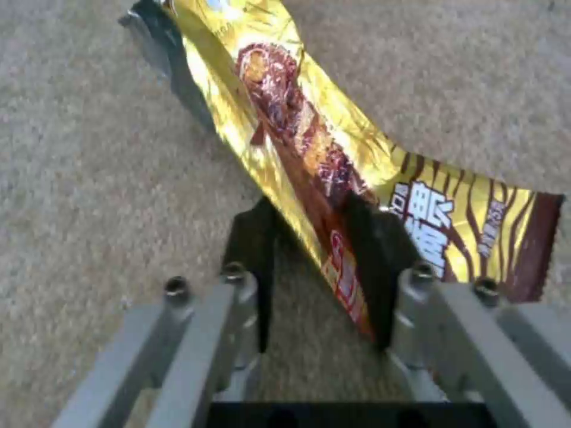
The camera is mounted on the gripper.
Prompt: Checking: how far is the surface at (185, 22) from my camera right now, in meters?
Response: 0.12 meters

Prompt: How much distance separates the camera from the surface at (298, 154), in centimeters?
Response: 12 centimeters

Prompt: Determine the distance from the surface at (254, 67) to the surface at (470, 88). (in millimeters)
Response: 121 millimeters

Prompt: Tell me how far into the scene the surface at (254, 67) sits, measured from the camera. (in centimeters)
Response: 12 centimeters

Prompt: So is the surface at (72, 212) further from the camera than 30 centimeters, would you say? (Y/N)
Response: N

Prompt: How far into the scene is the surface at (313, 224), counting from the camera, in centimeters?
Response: 11 centimeters

